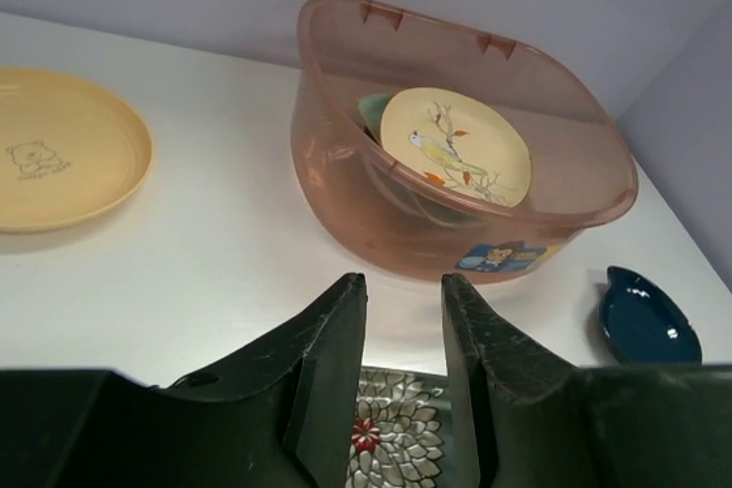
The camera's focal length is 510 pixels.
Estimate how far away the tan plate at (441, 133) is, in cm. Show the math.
Actual size ≈ 19.1 cm
Edge pixels: (382, 115), (529, 169)
Size in the image = sqrt((529 - 382)^2 + (169 - 115)^2) = 157 px
Depth = focal length * actual size / size in the image = 510 * 19.1 / 157 = 62.0 cm
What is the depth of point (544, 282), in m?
0.65
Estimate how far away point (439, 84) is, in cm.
72.0
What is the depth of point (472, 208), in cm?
43.6
